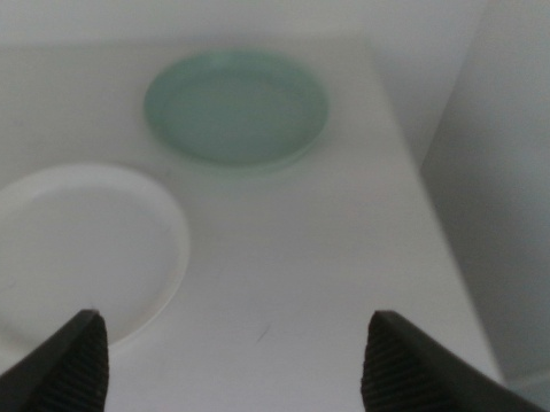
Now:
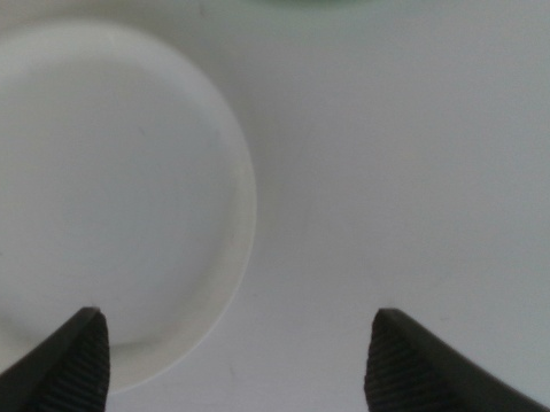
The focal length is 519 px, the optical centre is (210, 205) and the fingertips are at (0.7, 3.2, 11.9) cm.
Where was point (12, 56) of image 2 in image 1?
[51, 179]
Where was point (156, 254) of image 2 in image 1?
[123, 289]
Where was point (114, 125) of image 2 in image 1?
[108, 218]
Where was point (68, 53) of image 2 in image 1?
[87, 179]
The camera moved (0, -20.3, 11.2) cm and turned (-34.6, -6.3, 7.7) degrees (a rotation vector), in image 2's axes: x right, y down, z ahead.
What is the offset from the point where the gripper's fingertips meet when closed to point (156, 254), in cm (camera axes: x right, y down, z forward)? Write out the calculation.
Match in image 1: (123, 289)
Lens distortion: small
Corrected for the turn = (123, 289) rotated by (34.6, 6.3, -7.7) degrees = (168, -31)
Disparity in y = -31 - 254 = -285 px
Pixels from centre = -31 - 205 = -236 px
Depth = (focal length · move down - pixels from centre · move ahead) / disparity = (519 · (-20.3) - (-236) · 11.2) / (-285) = (-10535.7 - (-2643.2)) / (-285) = -7892.5 / (-285) = 27.7 cm
Right of the camera = (x - centre x) · depth / focal length = (156 - 210) · 27.7 / 519 = -2.9 cm
Down from the camera = (y - centre y) · depth / focal length = (254 - 205) · 27.7 / 519 = 2.6 cm
Offset = (right, down, depth) - fingertips = (-2.9, 2.6, 27.7) - (0.7, 3.2, 11.9) = (-3.6, -0.6, 15.8) cm
If I closed now, would that point be between the fingertips? no
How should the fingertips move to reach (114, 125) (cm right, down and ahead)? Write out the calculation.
Match in image 1: (108, 218)
Lens distortion: small
Corrected for the turn = (108, 218) rotated by (34.6, 6.3, -7.7) degrees = (134, -117)
Disparity in y = -117 - 125 = -242 px
Pixels from centre = -117 - 205 = -322 px
Depth = (focal length · move down - pixels from centre · move ahead) / disparity = (519 · (-20.3) - (-322) · 11.2) / (-242) = (-10535.7 - (-3606.4)) / (-242) = -6929.3 / (-242) = 28.6 cm
Right of the camera = (x - centre x) · depth / focal length = (114 - 210) · 28.6 / 519 = -5.3 cm
Down from the camera = (y - centre y) · depth / focal length = (125 - 205) · 28.6 / 519 = -4.4 cm
Offset = (right, down, depth) - fingertips = (-5.3, -4.4, 28.6) - (0.7, 3.2, 11.9) = (-6.0, -7.6, 16.7) cm
If I closed now, would that point be between the fingertips? no
